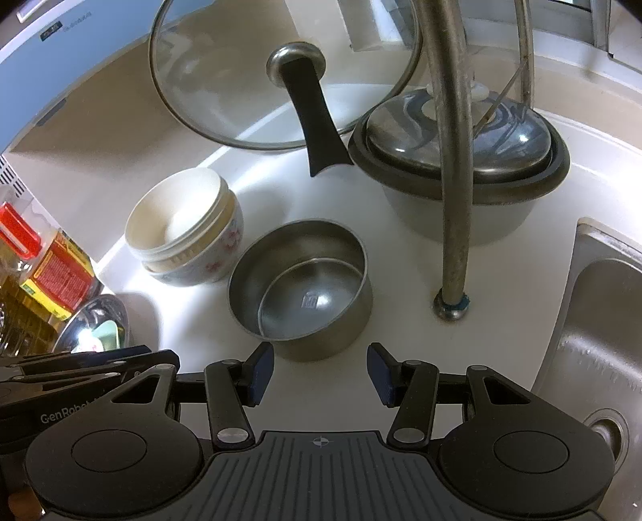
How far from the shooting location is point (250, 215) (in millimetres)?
386

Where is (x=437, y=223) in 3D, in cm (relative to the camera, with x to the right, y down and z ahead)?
(10.5, -4.3, 24.1)

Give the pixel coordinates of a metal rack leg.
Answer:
[452, 305]

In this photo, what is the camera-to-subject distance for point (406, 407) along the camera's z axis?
2.61 inches

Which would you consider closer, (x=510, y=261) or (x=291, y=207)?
(x=510, y=261)

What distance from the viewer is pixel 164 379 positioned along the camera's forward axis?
77mm

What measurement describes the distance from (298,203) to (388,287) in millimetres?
172

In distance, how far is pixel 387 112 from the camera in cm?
25.1

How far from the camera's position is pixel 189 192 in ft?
1.060

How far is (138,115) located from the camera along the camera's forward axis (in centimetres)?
30.3

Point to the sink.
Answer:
(602, 341)

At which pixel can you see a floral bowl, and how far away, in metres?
(216,255), 0.269 metres

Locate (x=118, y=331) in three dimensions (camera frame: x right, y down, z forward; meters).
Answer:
(-0.238, 0.071, 0.303)

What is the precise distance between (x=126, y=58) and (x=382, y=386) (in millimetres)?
438

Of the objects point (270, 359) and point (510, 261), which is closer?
point (270, 359)

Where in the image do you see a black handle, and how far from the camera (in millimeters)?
(285,72), 268 millimeters

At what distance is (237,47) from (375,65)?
0.219 metres

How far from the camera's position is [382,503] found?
0.123 ft

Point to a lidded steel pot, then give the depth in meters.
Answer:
(462,160), 0.120 meters

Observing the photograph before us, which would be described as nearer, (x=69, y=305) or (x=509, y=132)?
(x=509, y=132)

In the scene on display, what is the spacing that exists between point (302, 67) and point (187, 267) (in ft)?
0.767

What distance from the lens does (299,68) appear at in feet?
0.857
